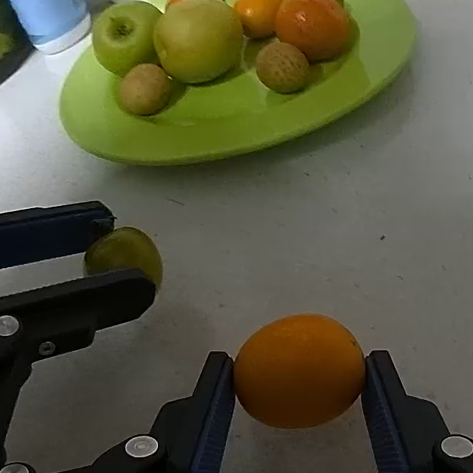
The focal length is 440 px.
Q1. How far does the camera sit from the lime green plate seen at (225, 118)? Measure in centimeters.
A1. 21.1 centimeters.

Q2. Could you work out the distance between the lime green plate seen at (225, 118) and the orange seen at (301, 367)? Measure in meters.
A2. 0.144 meters.

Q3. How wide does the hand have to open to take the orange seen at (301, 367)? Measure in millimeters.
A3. 34 millimeters.

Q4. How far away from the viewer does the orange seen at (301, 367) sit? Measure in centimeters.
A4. 10.5 centimeters.

